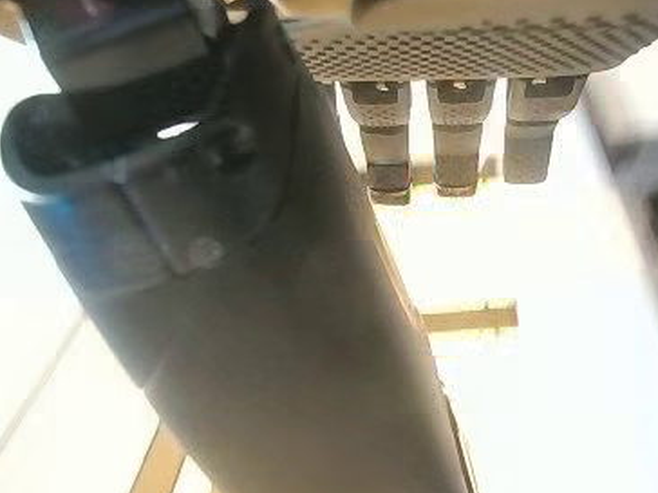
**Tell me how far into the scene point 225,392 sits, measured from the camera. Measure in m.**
Roughly 0.072 meters.

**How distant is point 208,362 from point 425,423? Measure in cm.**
They're about 3.4 centimeters apart.

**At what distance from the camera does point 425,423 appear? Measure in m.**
The depth is 0.081 meters.

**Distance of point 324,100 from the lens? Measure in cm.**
About 6.6 centimeters from the camera.

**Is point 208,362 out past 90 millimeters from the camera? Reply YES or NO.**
NO

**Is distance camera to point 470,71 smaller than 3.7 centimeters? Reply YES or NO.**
NO

